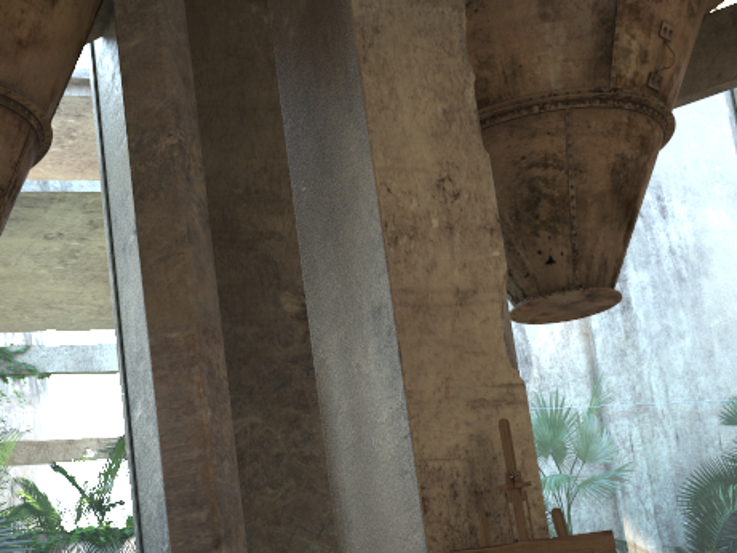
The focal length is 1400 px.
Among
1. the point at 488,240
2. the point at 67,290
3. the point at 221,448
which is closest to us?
the point at 488,240

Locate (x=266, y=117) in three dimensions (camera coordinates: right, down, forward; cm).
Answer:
(-78, -119, 1077)

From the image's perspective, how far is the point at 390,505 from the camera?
661 cm

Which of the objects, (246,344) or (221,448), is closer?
(221,448)

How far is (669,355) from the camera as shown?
56637 mm

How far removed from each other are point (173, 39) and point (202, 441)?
95.6 inches

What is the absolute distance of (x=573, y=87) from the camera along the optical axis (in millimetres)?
10081

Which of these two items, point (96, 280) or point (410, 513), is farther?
point (96, 280)

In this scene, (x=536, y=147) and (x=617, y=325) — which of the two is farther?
(x=617, y=325)

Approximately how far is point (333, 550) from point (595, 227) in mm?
2968

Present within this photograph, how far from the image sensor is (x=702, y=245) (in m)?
59.4

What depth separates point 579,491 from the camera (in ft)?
165

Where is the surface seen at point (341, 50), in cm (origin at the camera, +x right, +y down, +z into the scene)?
(-14, -111, 717)

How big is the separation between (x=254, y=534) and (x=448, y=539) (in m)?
3.78

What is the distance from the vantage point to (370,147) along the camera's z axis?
683 centimetres

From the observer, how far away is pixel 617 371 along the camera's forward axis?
5622cm

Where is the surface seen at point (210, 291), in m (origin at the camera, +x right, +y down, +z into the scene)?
(-0.90, 0.09, 7.98)

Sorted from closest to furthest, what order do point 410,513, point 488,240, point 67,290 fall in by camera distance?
1. point 410,513
2. point 488,240
3. point 67,290

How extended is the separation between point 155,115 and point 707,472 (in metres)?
48.8

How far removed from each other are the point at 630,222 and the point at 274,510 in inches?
131

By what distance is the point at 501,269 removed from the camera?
6.87 m

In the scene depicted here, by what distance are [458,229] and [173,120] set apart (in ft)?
6.86

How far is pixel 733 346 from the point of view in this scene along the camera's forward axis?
194 feet
